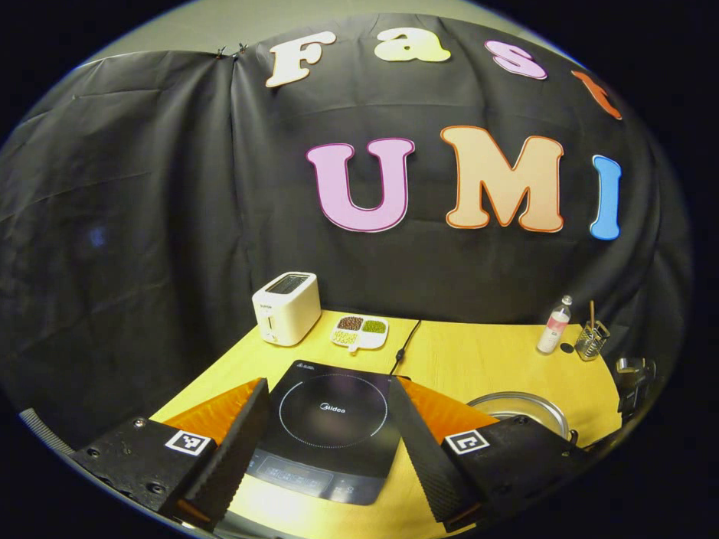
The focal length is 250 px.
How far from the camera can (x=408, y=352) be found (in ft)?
1.98

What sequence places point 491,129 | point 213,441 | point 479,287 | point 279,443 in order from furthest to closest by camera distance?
1. point 479,287
2. point 491,129
3. point 279,443
4. point 213,441

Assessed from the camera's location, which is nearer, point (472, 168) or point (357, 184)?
point (472, 168)

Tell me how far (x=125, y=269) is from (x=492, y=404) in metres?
0.97

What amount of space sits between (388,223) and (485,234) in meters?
0.27

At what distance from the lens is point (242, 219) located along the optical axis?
2.525 ft

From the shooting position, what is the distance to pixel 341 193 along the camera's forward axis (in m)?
0.66

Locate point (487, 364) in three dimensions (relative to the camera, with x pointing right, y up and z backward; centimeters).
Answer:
(34.1, -26.9, -53.0)

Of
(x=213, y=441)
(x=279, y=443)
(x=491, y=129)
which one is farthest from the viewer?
(x=491, y=129)

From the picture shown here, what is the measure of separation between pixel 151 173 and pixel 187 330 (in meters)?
0.59

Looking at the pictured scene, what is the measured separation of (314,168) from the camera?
0.65 m

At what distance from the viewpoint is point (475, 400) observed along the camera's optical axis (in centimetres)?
38.0

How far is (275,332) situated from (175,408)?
35.9 centimetres

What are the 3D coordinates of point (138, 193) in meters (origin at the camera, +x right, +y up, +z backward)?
(-0.613, 0.263, -0.447)

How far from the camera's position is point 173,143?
51.7 centimetres

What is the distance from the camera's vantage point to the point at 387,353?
24.03 inches

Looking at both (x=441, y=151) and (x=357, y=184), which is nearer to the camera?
(x=441, y=151)

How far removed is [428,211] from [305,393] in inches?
22.57

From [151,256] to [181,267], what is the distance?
0.391ft

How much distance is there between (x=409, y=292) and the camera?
715mm

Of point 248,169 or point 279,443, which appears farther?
point 248,169

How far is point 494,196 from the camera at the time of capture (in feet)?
1.79

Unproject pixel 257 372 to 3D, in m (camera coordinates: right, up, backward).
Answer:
(-0.249, -0.293, -0.523)
